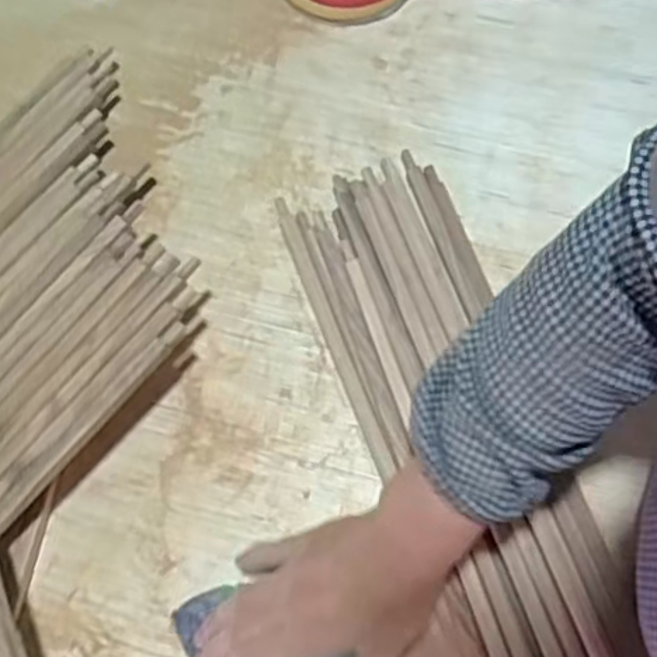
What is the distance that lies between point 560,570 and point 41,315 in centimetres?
34.5

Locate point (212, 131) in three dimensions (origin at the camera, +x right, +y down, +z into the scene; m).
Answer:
(-0.080, -0.139, 0.585)

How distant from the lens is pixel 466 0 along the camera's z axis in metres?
0.580

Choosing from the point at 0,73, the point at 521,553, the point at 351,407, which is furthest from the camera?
the point at 0,73

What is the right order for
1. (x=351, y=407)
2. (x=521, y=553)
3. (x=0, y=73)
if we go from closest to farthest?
(x=521, y=553) < (x=351, y=407) < (x=0, y=73)

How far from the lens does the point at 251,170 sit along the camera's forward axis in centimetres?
57.6

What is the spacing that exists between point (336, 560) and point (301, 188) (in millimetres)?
247

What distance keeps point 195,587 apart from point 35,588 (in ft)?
0.322

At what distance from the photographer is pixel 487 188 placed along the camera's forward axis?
550 millimetres

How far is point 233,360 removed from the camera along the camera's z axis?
552mm

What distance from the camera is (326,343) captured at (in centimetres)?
54.4

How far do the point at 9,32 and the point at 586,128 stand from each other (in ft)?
1.379

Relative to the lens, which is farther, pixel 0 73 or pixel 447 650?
pixel 0 73

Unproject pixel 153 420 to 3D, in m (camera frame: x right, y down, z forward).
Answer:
(-0.111, 0.058, 0.551)

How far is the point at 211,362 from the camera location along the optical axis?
553 millimetres

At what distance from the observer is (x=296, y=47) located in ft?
1.938

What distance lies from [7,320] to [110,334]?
0.070 metres

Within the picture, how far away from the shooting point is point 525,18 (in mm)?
572

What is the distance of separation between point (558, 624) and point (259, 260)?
0.952 ft

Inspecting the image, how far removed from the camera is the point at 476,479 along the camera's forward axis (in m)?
0.405

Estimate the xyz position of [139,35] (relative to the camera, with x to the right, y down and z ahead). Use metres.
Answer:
(-0.137, -0.214, 0.607)

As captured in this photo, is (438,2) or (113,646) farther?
(438,2)
